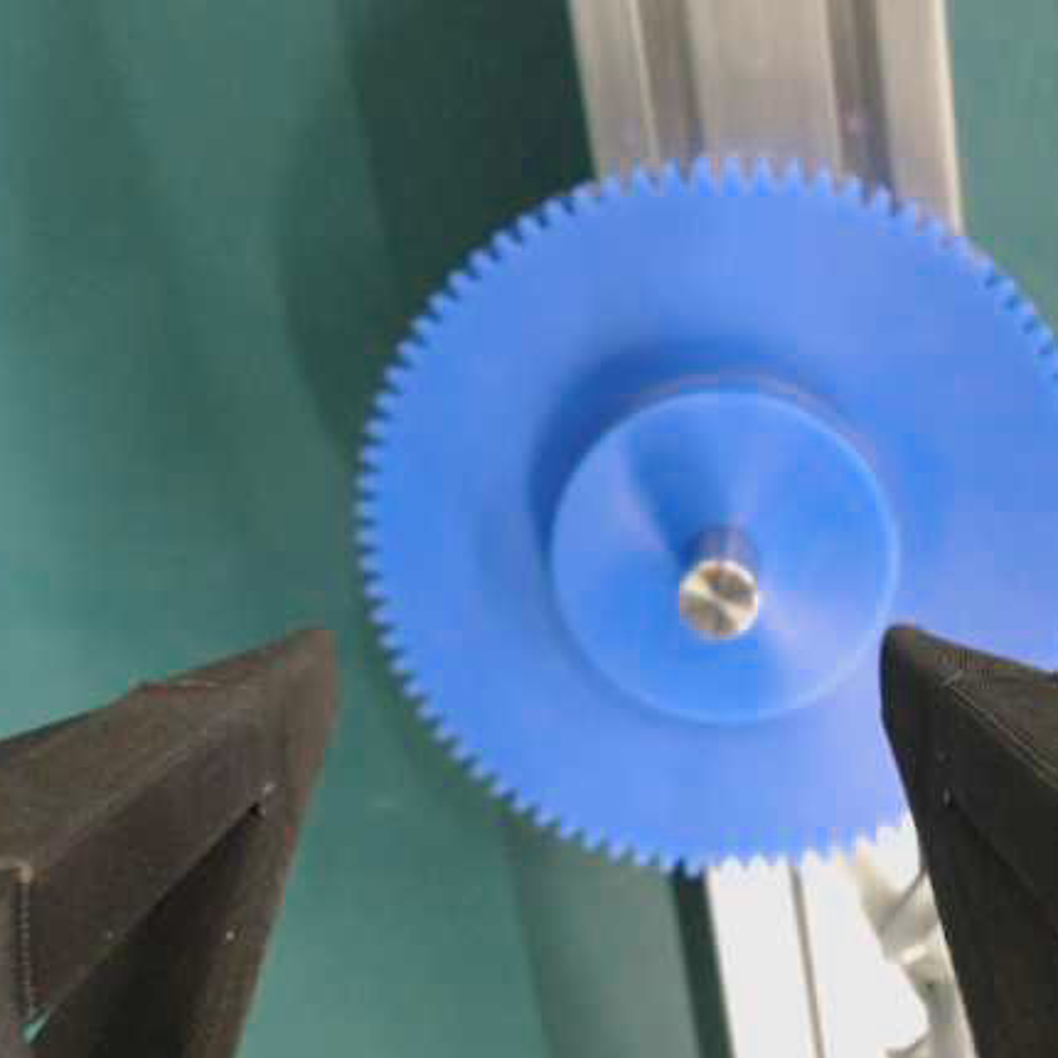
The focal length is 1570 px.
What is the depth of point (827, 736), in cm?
28.2
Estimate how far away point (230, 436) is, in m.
0.335
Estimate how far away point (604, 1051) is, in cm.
37.0
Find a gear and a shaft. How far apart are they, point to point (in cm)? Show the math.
Gear: pixel (803, 530), depth ≈ 26.1 cm
Shaft: pixel (719, 596), depth ≈ 25.3 cm
Offset across the image ≈ 1.8 cm
Depth offset = 26.1 - 25.3 = 0.8 cm
Distance = √(offset across the image² + depth offset²) = √(1.8² + 0.8²) = 2.0 cm
